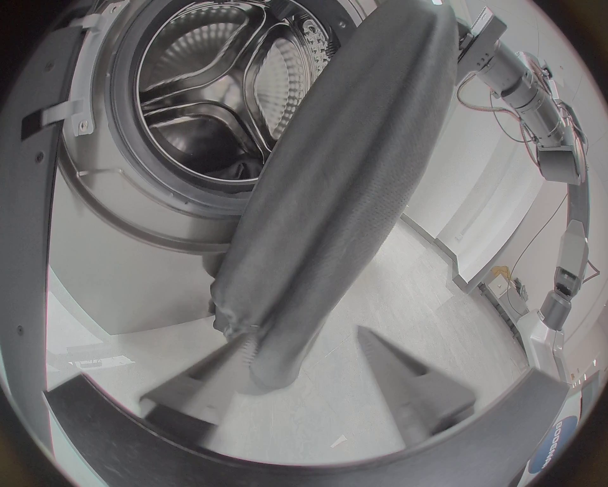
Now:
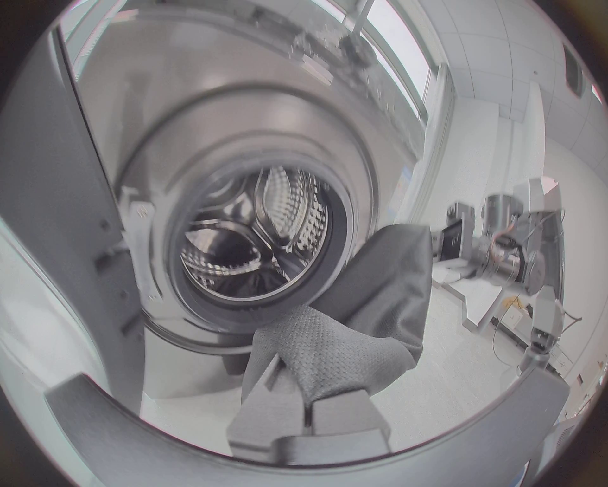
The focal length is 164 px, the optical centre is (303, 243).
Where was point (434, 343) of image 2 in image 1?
[428, 290]
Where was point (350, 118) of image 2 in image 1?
out of view
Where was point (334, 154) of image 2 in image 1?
out of view
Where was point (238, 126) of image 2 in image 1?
out of view
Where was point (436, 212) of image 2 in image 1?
[439, 165]
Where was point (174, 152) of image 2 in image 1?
out of view
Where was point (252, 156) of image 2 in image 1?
out of view
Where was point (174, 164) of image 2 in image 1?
out of view
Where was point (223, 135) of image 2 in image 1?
out of view
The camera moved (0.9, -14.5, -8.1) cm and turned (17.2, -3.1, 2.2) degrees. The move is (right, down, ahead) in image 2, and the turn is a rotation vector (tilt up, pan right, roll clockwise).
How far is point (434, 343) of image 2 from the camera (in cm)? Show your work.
In image 1: (428, 290)
Lens distortion: too large to triangulate
Estimated depth ≈ 81.8 cm
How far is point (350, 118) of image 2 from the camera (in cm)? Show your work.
In image 1: out of view, so can't triangulate
Estimated depth ≈ 18.9 cm
